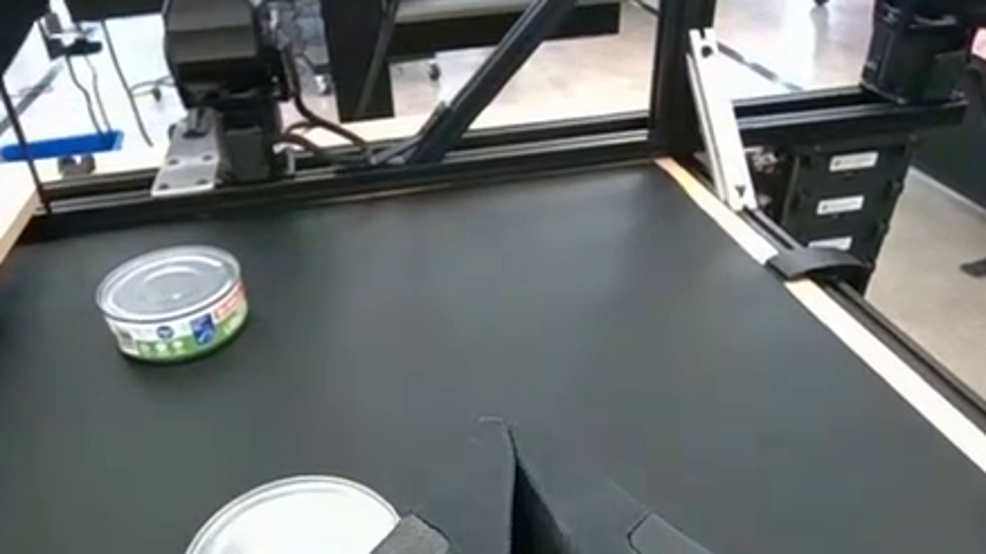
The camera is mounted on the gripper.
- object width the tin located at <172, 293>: 3 in.
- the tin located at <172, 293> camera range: 17 in.
